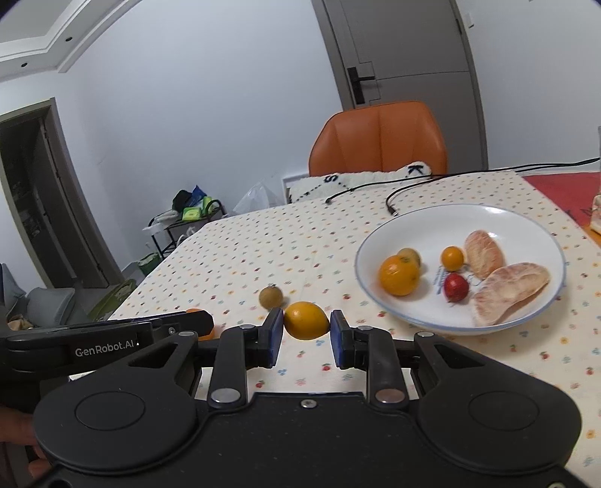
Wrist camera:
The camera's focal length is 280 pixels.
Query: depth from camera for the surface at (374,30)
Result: 123.3 cm
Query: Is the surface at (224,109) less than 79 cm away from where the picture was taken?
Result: No
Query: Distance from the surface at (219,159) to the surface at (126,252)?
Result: 150.6 cm
